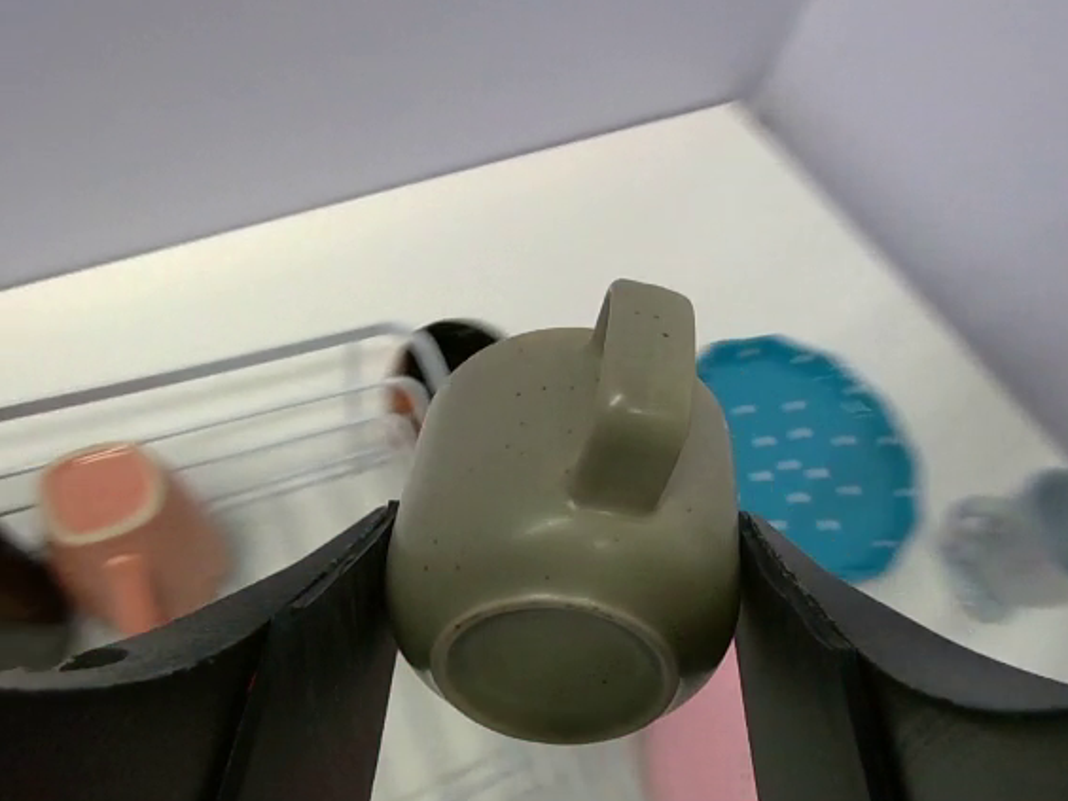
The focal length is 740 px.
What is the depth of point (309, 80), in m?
0.433
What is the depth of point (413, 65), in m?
0.469
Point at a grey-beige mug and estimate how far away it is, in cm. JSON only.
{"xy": [546, 455], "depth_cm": 11.0}
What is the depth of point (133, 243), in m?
0.455
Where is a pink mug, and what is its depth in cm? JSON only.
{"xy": [112, 523], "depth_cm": 28.5}
